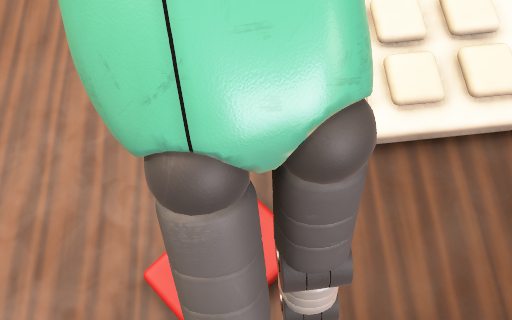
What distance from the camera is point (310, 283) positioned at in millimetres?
137

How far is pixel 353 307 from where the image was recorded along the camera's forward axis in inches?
15.07

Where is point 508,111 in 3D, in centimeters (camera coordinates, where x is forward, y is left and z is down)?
(42.0, -23.4, -4.5)

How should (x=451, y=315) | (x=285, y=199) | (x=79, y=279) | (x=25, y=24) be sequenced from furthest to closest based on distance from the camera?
(x=25, y=24) → (x=79, y=279) → (x=451, y=315) → (x=285, y=199)

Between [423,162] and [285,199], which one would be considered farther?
[423,162]

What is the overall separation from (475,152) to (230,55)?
410mm

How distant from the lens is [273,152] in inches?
3.62

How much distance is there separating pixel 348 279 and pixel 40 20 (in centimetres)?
52.7

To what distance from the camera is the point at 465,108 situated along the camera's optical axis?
0.424m

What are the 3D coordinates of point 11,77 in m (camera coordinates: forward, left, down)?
(0.504, 0.272, -0.092)

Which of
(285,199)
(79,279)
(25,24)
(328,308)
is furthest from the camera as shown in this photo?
(25,24)

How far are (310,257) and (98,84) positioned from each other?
72 millimetres

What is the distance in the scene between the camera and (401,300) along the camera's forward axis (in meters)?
0.383

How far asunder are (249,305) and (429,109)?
1.192 ft

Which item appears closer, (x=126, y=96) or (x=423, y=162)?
(x=126, y=96)

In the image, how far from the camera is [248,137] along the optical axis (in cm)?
8.8

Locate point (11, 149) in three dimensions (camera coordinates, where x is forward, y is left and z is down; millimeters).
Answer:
(466, 252, -11)

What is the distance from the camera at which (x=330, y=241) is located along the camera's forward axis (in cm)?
11.9

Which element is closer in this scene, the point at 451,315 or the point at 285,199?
the point at 285,199

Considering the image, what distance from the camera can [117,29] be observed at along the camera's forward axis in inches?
3.28

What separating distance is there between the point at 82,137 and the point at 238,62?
1.383ft

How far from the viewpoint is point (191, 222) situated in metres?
0.097

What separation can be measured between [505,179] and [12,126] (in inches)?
19.44
